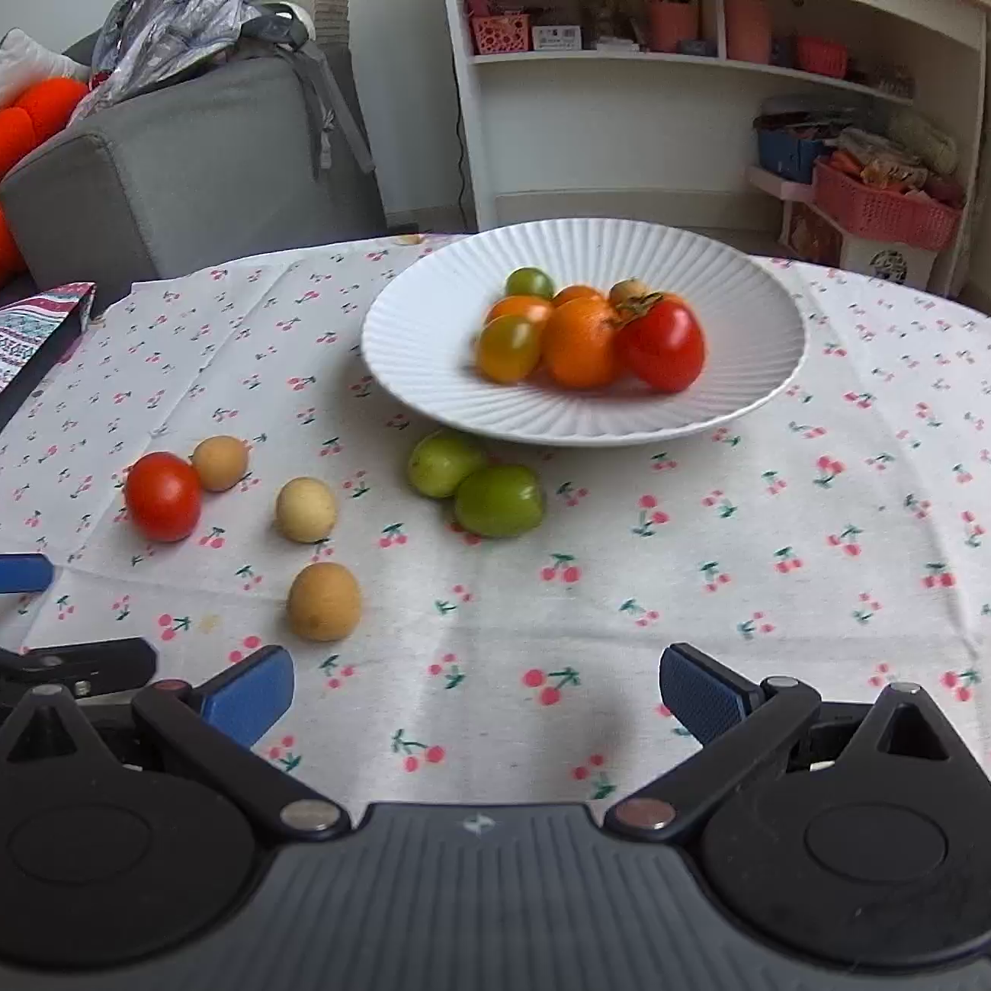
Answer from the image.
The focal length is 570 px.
<question>To keep the red tomato at (161, 483) from colliding with the green fruit at (500, 500), which sideways direction in the image should it not be moved, left or right?</question>
<answer>right</answer>
<question>If the camera were level and pointing due north, would the red tomato at (161, 483) be toward the west or east?</question>
<answer>west</answer>
